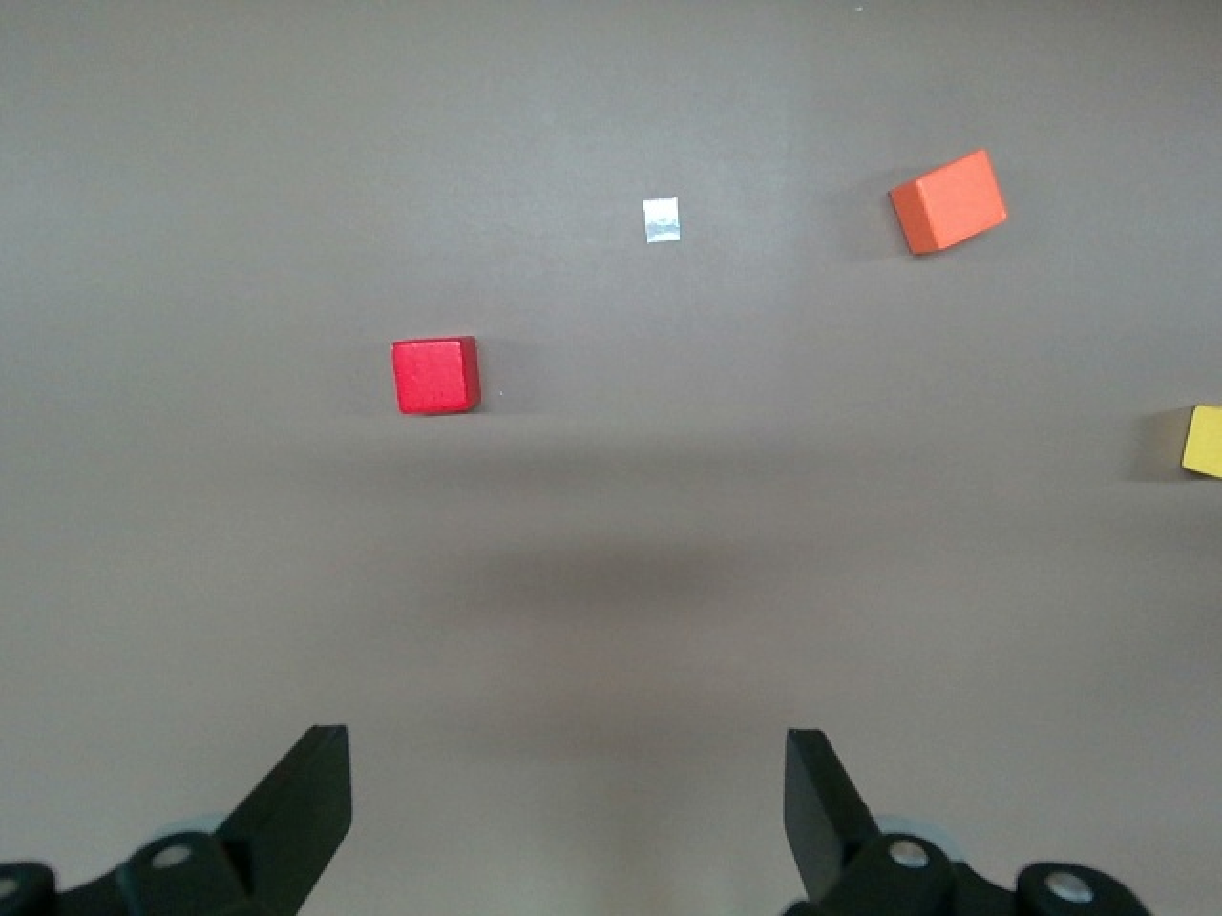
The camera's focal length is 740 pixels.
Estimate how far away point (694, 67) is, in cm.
51.0
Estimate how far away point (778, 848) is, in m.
0.64
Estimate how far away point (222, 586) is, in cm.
59.0
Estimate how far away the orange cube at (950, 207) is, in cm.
48.1
